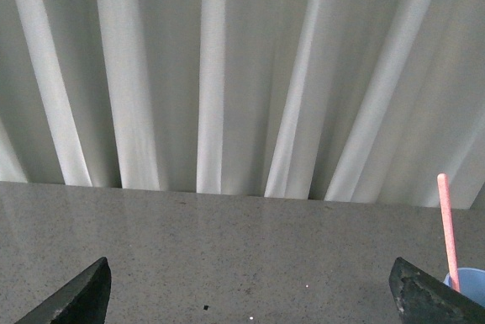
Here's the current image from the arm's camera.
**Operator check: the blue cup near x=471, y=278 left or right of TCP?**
right

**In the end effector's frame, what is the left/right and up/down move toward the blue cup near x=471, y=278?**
Right 26.7 cm, then down 18.3 cm.

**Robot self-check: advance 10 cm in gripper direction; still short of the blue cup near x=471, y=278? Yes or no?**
Yes.

